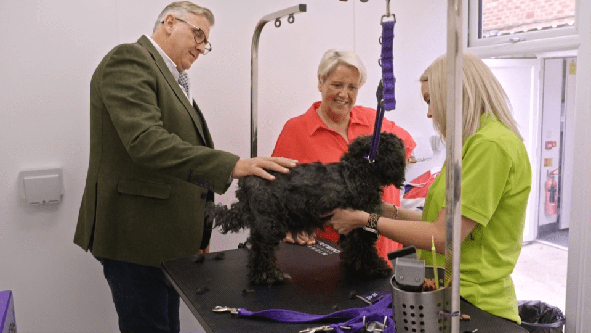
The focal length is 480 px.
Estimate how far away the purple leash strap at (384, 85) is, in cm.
123.2
